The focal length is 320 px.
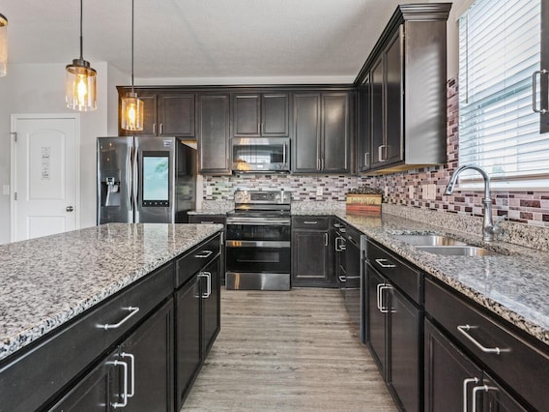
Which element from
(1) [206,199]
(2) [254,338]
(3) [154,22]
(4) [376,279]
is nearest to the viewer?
(4) [376,279]

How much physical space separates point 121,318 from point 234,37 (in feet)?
9.44

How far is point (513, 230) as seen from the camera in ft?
5.02

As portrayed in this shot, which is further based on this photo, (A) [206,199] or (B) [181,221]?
(A) [206,199]

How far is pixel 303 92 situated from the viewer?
3.86m

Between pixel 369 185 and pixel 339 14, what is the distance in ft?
6.79

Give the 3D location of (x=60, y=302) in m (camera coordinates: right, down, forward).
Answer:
(-0.49, 0.22, 0.76)

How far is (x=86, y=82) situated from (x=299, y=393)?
2080 millimetres

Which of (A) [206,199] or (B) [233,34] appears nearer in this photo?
(B) [233,34]

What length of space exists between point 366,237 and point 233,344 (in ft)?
4.07

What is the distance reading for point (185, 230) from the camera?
200 centimetres

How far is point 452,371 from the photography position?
39.0 inches

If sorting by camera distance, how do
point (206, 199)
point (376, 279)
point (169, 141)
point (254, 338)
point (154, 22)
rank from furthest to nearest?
1. point (206, 199)
2. point (169, 141)
3. point (154, 22)
4. point (254, 338)
5. point (376, 279)

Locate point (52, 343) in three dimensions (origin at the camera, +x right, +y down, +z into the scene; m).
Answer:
(-0.47, 0.29, 0.71)

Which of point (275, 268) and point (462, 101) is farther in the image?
point (275, 268)

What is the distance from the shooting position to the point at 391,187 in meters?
3.46

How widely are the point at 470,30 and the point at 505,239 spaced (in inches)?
54.3

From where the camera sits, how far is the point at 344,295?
3.01m

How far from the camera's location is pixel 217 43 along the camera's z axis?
323 cm

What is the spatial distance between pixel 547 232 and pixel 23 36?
4.46m

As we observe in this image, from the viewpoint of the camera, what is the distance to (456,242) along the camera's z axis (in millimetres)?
1740

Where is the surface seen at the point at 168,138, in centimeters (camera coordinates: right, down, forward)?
(-110, -70, 340)

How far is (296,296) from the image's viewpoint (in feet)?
11.2
